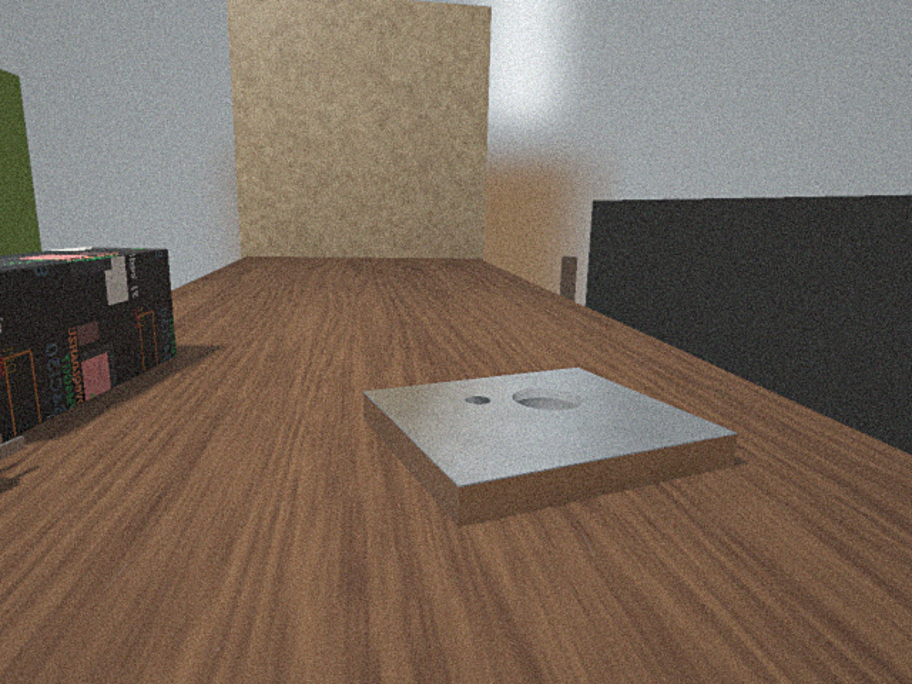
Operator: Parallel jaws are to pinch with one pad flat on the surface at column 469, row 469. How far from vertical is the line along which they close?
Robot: 0°
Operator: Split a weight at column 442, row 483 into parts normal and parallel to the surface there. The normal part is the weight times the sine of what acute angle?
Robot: 0°
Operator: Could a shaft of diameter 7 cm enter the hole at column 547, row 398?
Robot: no
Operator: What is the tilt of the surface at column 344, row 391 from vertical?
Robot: 90°
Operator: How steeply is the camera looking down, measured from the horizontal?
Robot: 13°
